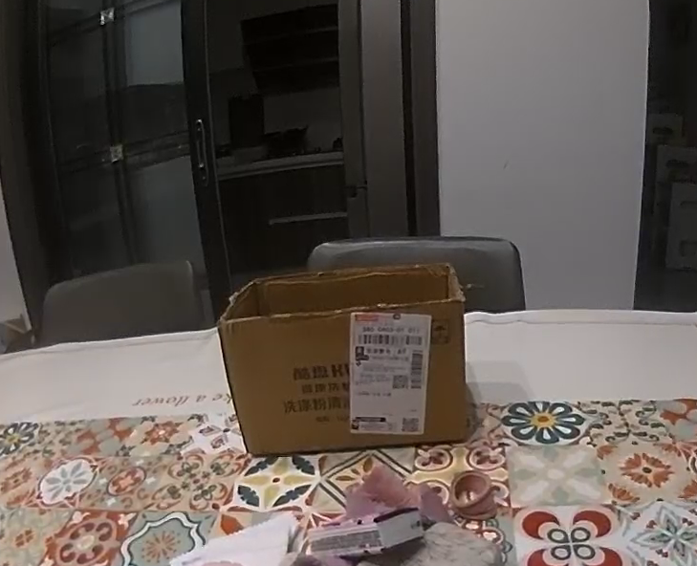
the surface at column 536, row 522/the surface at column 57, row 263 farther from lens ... surface at column 57, row 263
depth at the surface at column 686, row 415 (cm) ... 56.1
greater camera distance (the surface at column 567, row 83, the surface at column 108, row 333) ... surface at column 567, row 83
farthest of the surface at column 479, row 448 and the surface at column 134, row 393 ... surface at column 134, row 393
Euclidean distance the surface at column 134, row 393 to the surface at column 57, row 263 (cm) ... 155.9
